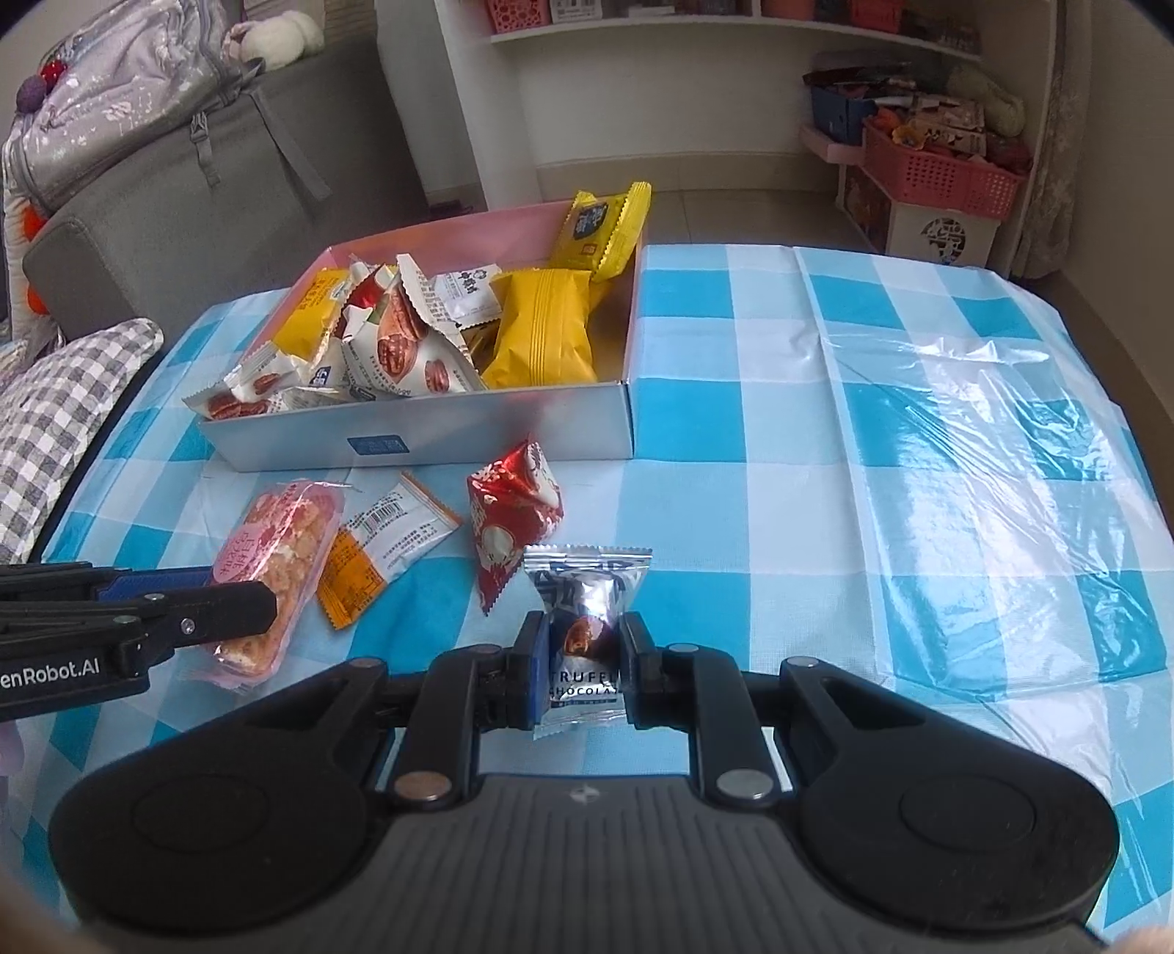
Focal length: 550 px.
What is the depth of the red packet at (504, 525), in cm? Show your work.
Actual size: about 3.5 cm
Edges: (473, 529), (562, 520)
Size in the image = sqrt((562 - 473)^2 + (529 - 520)^2) = 89 px
Distance = focal length * actual size / size in the image = 550 * 3.5 / 89 = 21.6 cm
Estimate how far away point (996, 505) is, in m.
0.204
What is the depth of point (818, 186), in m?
1.057
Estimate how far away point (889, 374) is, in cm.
26.0
